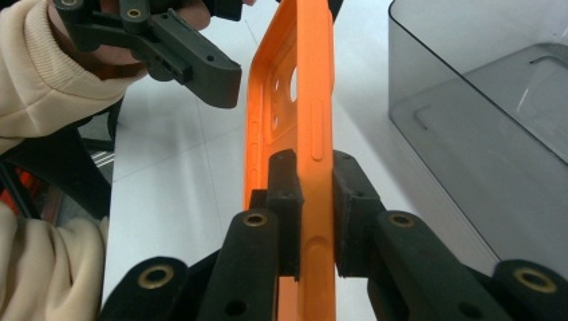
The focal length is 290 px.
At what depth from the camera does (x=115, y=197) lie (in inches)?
11.43

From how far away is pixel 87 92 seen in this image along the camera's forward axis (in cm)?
24.6

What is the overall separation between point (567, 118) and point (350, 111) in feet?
0.520

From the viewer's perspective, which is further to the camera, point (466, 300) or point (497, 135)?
point (497, 135)

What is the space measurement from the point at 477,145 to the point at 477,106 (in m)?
0.024

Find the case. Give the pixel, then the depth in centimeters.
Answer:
[302,100], 9.5 centimeters

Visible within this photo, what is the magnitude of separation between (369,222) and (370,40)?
0.975ft

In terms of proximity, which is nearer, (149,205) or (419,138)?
(419,138)

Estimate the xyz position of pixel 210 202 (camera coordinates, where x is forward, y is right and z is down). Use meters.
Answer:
(0.258, -0.063, 0.037)

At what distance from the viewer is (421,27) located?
0.685 feet

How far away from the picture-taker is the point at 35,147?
40.9 cm

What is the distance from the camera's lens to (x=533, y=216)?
13.1cm

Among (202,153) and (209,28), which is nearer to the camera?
(202,153)

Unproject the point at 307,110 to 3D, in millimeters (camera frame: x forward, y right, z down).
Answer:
(94, 8, -16)

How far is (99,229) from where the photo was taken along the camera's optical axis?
418mm

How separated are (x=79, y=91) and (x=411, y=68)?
0.258 m

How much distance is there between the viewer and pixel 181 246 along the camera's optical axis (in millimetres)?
240

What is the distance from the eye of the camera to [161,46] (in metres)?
0.118
